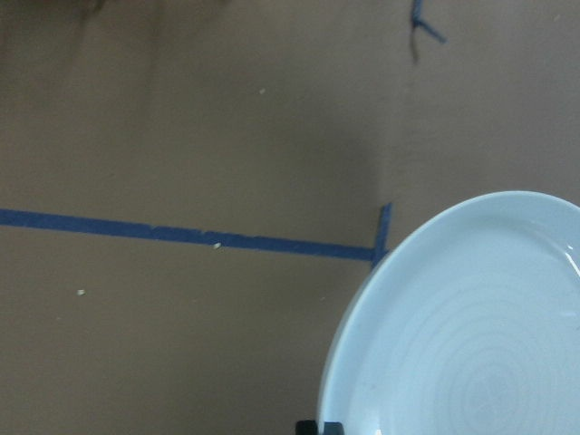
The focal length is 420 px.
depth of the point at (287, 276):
31 centimetres
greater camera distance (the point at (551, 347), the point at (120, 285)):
The point at (120, 285)
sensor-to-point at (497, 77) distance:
34 centimetres
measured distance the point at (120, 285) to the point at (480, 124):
30 centimetres
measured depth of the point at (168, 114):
28 centimetres
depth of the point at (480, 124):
34 centimetres
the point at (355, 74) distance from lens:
31 centimetres
